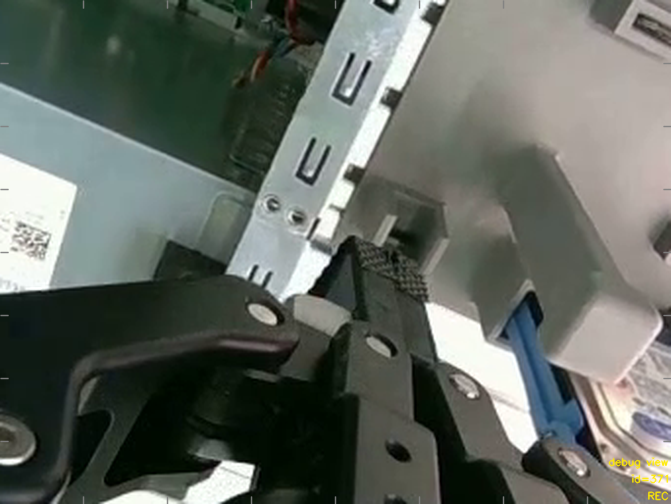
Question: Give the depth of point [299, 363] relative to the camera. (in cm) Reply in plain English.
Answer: That's 11.7 centimeters.

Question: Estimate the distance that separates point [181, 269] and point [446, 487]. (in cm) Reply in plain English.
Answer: It's about 12.3 centimeters.

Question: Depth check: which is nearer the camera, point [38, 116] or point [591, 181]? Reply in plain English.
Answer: Looks like point [38, 116].

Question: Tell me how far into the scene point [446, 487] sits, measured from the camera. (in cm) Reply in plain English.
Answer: Point [446, 487] sits about 10.6 centimeters away.

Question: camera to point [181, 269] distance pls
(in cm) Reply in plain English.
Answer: 21.1 centimeters.

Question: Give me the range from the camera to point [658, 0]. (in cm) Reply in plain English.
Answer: It's 33.3 centimeters away.

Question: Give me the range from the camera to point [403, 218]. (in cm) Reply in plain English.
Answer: 37.0 centimeters, roughly.

